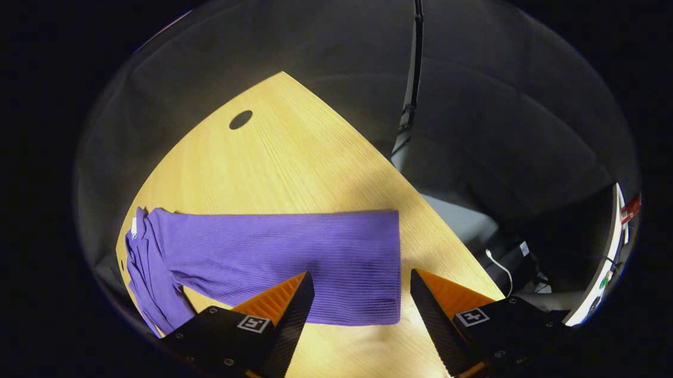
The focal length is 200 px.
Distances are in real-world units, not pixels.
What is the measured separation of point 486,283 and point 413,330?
9.1cm

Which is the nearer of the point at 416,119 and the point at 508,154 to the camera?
the point at 508,154

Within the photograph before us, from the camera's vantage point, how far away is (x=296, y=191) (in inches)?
8.63

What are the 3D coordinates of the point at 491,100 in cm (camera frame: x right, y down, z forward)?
(40.1, -27.5, 32.6)

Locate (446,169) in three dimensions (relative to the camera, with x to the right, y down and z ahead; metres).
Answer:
(0.488, -0.104, 0.750)

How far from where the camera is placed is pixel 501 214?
635mm

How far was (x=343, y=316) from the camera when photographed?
0.461 feet

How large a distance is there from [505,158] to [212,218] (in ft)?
2.536

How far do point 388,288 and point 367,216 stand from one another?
81 millimetres

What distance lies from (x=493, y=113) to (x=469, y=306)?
0.562 m

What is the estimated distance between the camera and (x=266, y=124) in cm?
29.3

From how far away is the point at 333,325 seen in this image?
14.2 cm

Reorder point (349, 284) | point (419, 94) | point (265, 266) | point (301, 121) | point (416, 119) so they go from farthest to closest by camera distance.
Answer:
point (416, 119) → point (419, 94) → point (301, 121) → point (265, 266) → point (349, 284)

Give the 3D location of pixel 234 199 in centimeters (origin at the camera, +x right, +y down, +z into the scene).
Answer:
(-14.1, 1.4, 23.6)

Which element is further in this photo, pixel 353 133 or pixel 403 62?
pixel 403 62

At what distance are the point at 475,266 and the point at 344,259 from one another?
0.132m

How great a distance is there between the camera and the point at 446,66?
0.339 meters

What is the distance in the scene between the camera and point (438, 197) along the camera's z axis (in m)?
0.898

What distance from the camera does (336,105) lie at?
52.8 centimetres

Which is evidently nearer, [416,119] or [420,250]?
[420,250]

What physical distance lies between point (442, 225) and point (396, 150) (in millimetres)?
881

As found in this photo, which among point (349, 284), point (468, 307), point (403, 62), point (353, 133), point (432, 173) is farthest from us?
point (432, 173)

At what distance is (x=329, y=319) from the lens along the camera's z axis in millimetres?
142
